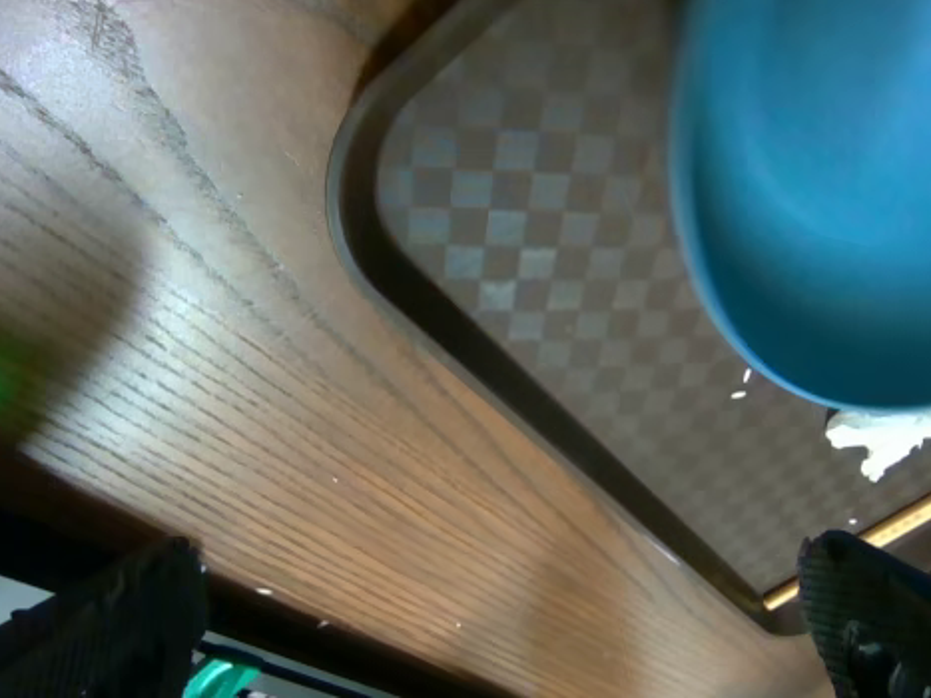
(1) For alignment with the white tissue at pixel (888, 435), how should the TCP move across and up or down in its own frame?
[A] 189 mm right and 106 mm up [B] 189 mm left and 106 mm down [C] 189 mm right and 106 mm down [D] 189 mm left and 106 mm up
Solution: [C] 189 mm right and 106 mm down
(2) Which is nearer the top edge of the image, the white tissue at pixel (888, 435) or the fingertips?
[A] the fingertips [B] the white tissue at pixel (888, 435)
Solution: [B] the white tissue at pixel (888, 435)
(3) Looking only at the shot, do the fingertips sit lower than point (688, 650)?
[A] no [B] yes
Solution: [A] no
